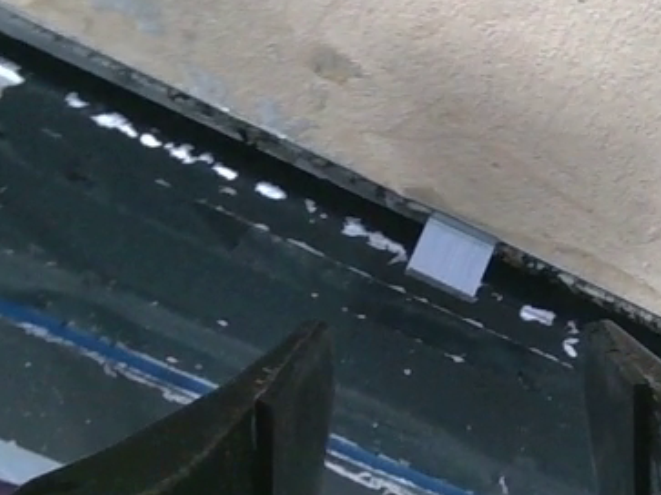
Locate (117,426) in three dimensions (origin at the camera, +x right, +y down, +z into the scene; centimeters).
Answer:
(-5.1, 4.4, 20.5)

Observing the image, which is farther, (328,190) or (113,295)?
(113,295)

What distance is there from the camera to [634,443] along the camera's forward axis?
99 millimetres

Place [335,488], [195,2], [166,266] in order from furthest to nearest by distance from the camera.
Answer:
[335,488] → [166,266] → [195,2]

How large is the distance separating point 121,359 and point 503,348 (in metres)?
0.088

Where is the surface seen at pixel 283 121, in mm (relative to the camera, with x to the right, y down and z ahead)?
(-8, -23, 148)

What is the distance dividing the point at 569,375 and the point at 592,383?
0.027m

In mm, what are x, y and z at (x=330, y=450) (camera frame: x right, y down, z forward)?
(0, 48, 190)

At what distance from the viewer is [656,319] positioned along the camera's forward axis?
0.151 m

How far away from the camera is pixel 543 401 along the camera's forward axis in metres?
0.167

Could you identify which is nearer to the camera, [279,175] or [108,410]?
[279,175]

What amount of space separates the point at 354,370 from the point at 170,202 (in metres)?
0.053

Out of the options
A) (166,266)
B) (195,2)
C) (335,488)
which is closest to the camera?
(195,2)

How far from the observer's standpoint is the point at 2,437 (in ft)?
0.727

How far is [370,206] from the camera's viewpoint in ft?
0.503

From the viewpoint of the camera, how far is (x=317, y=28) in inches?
5.29

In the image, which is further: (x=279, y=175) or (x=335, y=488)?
(x=335, y=488)

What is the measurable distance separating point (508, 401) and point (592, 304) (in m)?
0.031

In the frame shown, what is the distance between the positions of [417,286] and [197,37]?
0.061m

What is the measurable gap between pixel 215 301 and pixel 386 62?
6.8 centimetres

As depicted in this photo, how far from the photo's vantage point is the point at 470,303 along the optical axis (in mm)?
157

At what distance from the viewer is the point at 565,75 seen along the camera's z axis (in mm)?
126

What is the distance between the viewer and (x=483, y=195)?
0.145 m
